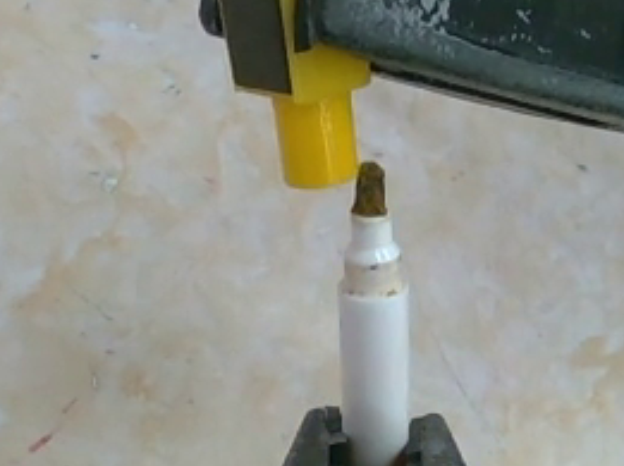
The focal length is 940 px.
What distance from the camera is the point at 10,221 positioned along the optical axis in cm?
37.3

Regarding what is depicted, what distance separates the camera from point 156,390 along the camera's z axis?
1.176 feet

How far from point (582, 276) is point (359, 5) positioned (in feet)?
1.263

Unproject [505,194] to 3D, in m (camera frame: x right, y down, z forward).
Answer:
(0.097, -0.018, 0.463)

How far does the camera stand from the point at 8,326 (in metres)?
0.352

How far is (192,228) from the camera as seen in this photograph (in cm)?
39.7

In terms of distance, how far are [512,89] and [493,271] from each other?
0.337 metres

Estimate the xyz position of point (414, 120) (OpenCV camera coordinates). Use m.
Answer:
(0.051, -0.054, 0.464)

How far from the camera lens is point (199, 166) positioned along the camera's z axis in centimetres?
41.3

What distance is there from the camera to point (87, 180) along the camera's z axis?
15.42 inches

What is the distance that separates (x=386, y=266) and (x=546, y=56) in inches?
1.25

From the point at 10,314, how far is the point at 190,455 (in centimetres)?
8.5

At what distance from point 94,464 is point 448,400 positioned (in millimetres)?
150

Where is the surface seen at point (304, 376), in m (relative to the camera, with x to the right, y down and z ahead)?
(-0.003, 0.059, 0.381)

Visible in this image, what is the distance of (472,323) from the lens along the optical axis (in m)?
0.420

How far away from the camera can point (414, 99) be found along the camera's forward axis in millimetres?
471

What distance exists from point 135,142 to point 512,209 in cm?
18.3

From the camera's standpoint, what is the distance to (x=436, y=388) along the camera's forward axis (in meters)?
0.398
